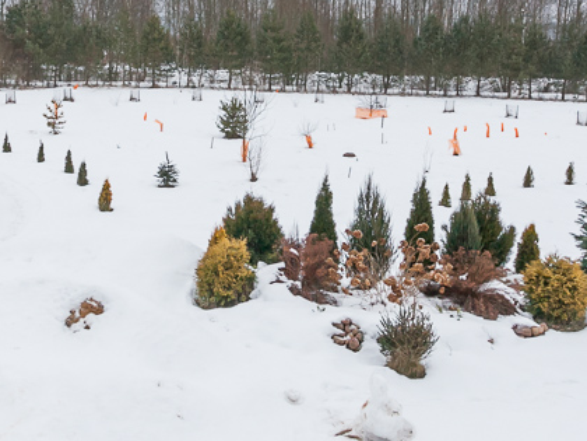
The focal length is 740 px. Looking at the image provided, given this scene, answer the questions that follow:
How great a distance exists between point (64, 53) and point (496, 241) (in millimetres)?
34754

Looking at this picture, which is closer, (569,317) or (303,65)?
(569,317)

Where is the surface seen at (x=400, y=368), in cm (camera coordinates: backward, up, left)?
(-868, -167, -117)

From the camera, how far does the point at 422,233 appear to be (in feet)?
42.2

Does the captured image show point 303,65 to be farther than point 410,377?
Yes

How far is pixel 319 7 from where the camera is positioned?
198 feet

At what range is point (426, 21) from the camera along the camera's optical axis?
46148 mm

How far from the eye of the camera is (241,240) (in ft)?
36.4

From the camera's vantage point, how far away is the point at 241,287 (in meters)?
10.2

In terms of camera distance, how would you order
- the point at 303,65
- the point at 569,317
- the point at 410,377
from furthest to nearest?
the point at 303,65 > the point at 569,317 > the point at 410,377

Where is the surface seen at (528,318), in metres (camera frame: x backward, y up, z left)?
(-10.71, -1.33, -3.16)

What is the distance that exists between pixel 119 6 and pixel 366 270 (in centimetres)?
4955

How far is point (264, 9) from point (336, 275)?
51.2 meters

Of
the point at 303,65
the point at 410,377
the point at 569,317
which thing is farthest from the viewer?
the point at 303,65

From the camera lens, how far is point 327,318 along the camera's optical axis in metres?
9.86

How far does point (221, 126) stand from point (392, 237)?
42.3 ft

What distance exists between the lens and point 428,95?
153 ft

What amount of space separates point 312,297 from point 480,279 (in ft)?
7.87

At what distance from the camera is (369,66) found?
4649 centimetres

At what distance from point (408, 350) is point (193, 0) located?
175 feet

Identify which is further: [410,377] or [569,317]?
[569,317]

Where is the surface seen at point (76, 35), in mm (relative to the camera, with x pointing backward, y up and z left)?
(-42397, 10885, 12839)

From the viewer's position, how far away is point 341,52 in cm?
4571
